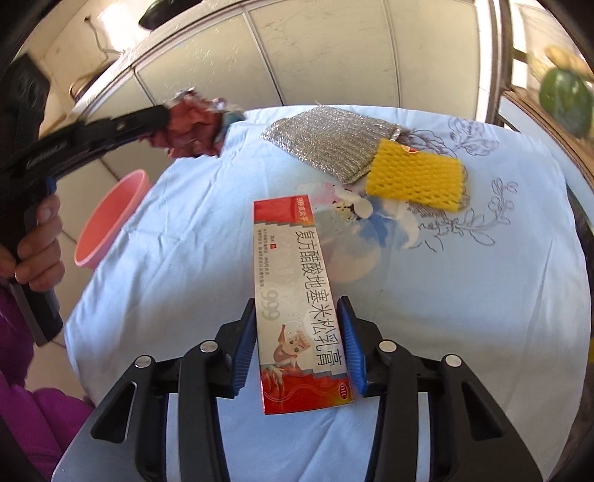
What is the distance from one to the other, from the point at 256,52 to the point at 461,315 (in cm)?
73.4

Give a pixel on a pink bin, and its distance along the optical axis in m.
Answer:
(111, 219), 0.389 m

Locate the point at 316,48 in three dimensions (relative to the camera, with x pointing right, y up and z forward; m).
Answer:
(0.056, 0.570, 0.478)

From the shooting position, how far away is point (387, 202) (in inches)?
6.51

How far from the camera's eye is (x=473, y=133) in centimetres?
16.3

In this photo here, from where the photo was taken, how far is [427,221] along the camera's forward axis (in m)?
0.147

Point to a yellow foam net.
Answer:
(415, 174)

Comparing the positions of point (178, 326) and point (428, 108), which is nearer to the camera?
point (178, 326)

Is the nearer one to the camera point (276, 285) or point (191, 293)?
point (276, 285)

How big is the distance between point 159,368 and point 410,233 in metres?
0.165

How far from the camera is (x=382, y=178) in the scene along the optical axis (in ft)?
0.539

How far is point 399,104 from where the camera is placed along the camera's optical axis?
631mm

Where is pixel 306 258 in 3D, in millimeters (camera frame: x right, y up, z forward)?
(5, -8, 130)

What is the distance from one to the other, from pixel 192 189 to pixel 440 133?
11.36 inches

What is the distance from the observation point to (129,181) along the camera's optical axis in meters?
0.373

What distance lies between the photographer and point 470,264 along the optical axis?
12.0 centimetres

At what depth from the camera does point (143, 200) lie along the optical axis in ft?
0.901

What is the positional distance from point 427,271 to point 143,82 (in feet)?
2.833

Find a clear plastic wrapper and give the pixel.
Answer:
[356,222]

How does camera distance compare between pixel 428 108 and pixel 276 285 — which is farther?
pixel 428 108
